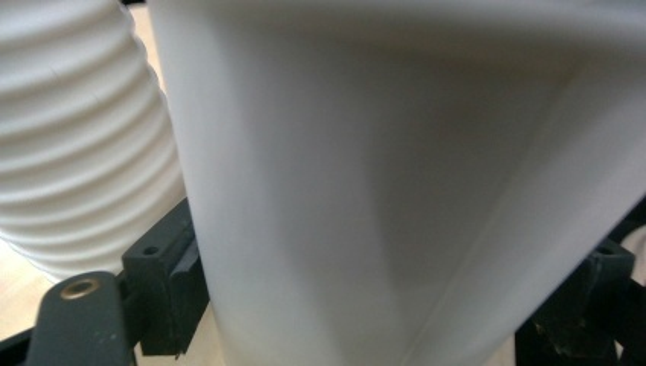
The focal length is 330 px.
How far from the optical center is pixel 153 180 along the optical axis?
0.148 metres

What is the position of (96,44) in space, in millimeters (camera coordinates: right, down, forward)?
(-76, -47, 111)

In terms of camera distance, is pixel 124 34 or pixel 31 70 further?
pixel 124 34

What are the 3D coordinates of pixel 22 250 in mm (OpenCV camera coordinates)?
(-131, 29, 143)

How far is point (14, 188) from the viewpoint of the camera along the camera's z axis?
0.379ft

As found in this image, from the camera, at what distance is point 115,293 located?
61 millimetres

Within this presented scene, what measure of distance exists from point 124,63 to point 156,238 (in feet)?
0.285

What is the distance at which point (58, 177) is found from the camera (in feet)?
0.385

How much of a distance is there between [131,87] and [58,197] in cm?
4.9

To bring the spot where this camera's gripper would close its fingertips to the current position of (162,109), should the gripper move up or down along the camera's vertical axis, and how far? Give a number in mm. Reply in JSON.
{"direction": "up", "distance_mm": 42}

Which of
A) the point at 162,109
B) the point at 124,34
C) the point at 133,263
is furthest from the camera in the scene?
the point at 162,109

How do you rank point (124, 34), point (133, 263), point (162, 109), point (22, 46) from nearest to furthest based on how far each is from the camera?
point (133, 263) < point (22, 46) < point (124, 34) < point (162, 109)

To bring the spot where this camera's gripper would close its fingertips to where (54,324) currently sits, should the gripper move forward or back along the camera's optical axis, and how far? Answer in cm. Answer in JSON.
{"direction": "back", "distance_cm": 5.9}

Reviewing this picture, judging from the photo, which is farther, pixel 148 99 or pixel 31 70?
pixel 148 99

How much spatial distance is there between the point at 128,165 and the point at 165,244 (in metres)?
0.083

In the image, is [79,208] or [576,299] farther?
[79,208]

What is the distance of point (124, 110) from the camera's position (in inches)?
4.99

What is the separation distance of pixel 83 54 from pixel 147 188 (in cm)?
5.9

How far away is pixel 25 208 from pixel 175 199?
0.058m

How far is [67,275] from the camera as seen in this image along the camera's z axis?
15.1cm

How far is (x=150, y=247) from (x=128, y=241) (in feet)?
0.310

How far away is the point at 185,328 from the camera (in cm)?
7.2

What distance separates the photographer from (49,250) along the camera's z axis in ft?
0.455

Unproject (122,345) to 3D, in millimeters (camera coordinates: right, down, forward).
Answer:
(-31, 25, 51)

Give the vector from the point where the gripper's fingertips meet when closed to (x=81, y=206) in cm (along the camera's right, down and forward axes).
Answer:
(-10.4, 0.2, 1.5)

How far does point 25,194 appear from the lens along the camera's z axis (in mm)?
117

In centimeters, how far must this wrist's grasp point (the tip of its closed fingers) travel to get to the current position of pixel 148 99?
9.8
